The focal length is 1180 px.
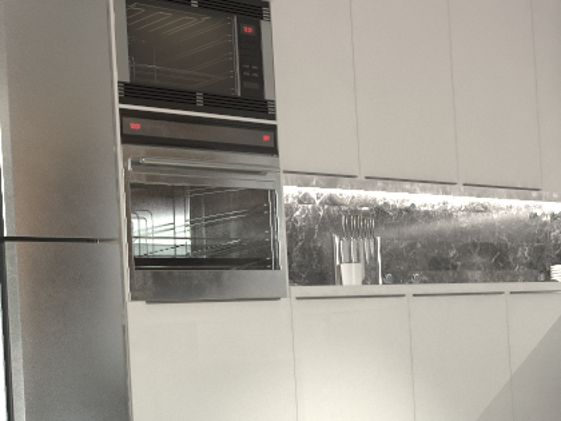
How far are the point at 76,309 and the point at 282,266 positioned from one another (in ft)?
2.80

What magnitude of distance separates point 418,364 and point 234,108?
1.30 meters

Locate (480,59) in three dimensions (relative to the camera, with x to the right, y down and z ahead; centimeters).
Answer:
(96, -72, 563)

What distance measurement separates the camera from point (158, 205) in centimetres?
415

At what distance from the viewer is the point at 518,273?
6.14 metres

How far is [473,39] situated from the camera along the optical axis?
562 centimetres

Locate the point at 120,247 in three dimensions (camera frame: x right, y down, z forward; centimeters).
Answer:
(-53, 13, 405)

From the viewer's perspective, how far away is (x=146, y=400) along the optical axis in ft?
13.2

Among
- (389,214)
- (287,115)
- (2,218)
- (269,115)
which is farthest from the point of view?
(389,214)

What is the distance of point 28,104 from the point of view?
12.8 feet

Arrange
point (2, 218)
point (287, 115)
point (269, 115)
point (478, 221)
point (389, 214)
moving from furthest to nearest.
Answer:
point (478, 221), point (389, 214), point (287, 115), point (269, 115), point (2, 218)

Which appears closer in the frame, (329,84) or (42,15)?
(42,15)

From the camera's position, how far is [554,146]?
592 centimetres

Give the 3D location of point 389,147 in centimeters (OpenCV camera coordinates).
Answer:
(48, -28, 519)

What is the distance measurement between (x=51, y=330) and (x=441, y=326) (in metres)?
1.76

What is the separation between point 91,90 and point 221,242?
69 centimetres

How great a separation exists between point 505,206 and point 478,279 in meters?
0.46

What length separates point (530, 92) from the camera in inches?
230

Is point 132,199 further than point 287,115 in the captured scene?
No

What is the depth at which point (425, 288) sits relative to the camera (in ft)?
16.0

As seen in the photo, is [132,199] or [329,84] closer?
[132,199]

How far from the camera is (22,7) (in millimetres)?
3917

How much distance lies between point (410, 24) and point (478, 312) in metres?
1.34
